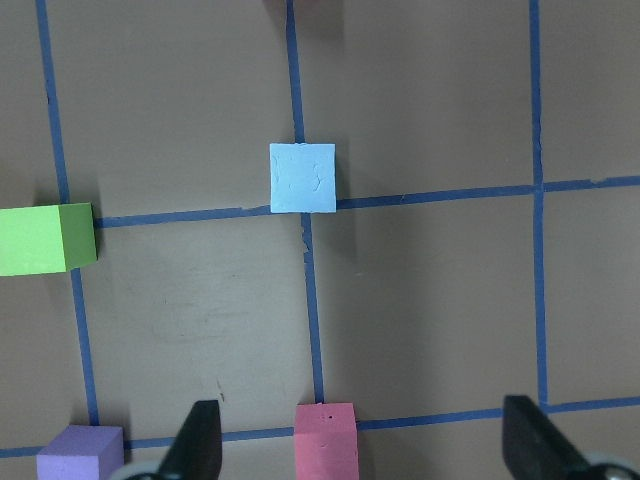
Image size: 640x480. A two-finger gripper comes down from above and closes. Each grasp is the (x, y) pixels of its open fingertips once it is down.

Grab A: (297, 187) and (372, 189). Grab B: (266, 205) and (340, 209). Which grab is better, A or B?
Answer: B

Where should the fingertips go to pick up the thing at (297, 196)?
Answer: [[262, 179], [344, 178]]

